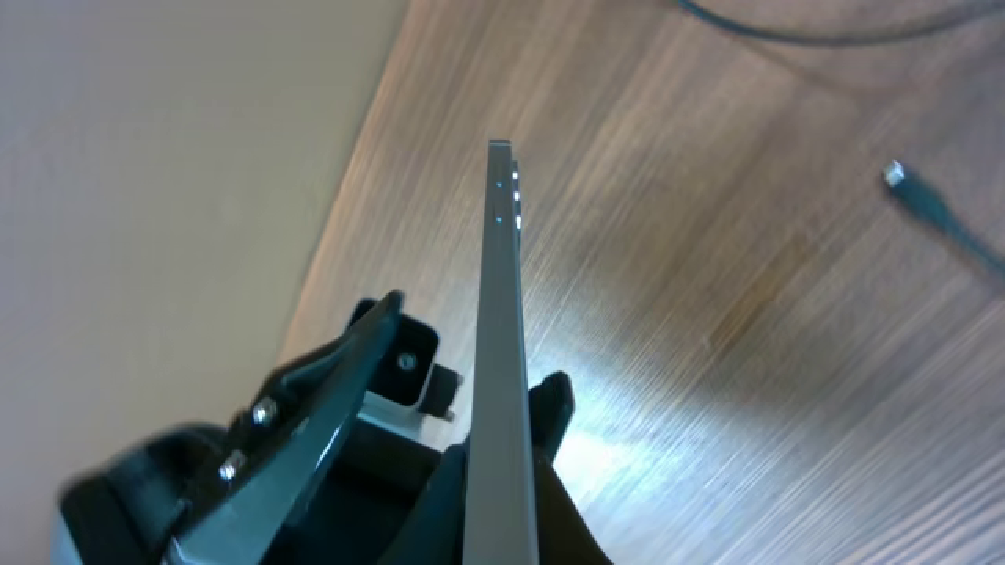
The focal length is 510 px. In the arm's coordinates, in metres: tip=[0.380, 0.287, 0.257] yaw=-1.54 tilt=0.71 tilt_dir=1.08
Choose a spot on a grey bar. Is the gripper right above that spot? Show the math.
Grey bar: pixel (500, 518)
Where the gripper would land: (761, 306)
Gap right in the picture ≈ 0.017 m, ignoring height (the point only appears left of the landing spot because of the viewpoint)
Gap up in the picture ≈ 0.006 m, ignoring height (the point only appears below the landing spot because of the viewpoint)
Picture right, in the arm's axes = (cos(yaw), sin(yaw)) = (cos(-1.54), sin(-1.54)) = (0.031, -1.000)
Picture up, in the arm's axes = (-sin(yaw), cos(yaw)) = (1.000, 0.031)
Move = gap right · picture right + gap up · picture up = 0.017 · (0.031, -1.000) + 0.006 · (1.000, 0.031) = (0.007, -0.017) m
New position = tip + move = (0.380, 0.287) + (0.007, -0.017) = (0.387, 0.270) m
Distance to move = √(0.007² + (-0.017)²) = 0.018 m
Lined up (within 0.02 m)? 0.018 < 0.02, so yes
